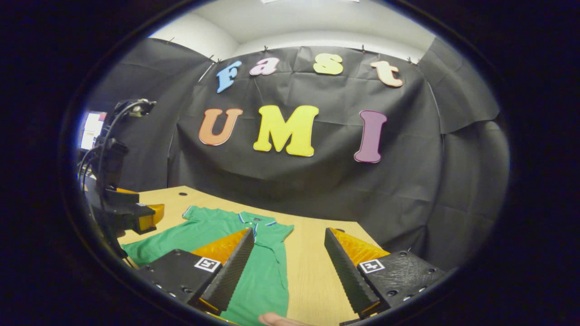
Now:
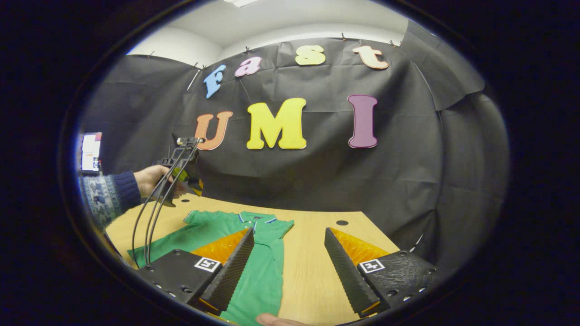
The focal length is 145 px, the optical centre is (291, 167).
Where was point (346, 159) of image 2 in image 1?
[349, 171]
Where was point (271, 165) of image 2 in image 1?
[275, 169]
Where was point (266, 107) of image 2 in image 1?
[278, 111]
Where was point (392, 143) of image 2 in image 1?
[394, 161]
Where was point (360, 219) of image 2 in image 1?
[355, 229]
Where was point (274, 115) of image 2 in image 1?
[285, 119]
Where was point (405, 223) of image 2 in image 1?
[397, 236]
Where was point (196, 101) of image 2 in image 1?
[207, 94]
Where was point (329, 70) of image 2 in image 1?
[344, 82]
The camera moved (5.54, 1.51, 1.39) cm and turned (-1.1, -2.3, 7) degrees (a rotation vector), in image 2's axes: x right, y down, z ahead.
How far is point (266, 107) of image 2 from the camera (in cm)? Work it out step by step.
Same point in image 1: (278, 111)
Lens distortion: too large to triangulate
Depth ≈ 76.7 cm
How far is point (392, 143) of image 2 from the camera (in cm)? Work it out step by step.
Same point in image 1: (394, 161)
Lens distortion: too large to triangulate
Depth ≈ 56.8 cm
